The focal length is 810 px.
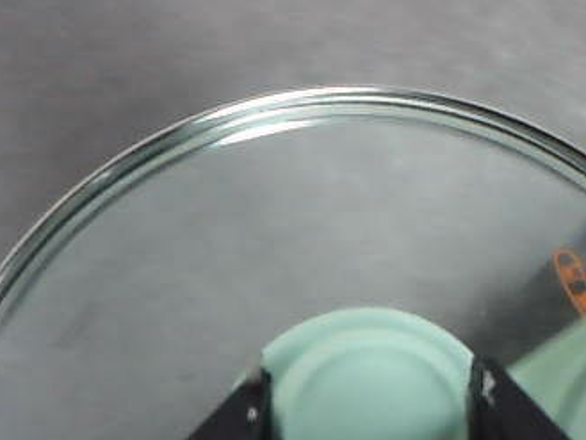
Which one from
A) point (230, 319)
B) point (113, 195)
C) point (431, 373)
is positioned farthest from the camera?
point (230, 319)

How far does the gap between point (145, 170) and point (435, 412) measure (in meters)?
0.09

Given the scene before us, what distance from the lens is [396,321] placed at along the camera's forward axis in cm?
11.6

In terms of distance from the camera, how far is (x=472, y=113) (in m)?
0.18

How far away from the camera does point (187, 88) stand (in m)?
0.46

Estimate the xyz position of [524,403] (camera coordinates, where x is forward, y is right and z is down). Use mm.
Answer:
(103, 30, 24)

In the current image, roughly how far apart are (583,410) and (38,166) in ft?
1.11

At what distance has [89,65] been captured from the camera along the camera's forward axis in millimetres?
461

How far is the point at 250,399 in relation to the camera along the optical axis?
10.9 centimetres

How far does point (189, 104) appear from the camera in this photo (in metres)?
0.45

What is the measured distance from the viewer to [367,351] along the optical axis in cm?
11.1

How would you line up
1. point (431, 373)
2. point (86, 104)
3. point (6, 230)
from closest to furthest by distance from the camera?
point (431, 373), point (6, 230), point (86, 104)

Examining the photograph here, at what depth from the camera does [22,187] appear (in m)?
0.43

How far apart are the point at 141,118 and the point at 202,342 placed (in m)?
0.27

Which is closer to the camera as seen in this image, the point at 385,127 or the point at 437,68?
the point at 385,127

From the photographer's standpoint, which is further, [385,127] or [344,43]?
[344,43]

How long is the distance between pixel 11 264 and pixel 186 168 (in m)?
0.04

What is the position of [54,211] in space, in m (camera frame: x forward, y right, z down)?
(0.167, -0.047, -0.002)

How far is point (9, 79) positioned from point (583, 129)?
31.7cm

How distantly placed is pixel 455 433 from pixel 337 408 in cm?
1.6

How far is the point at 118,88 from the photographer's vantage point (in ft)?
1.49

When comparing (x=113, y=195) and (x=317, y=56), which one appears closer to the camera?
(x=113, y=195)

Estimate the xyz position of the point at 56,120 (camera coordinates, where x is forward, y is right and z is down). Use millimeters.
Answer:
(446, -125, -53)
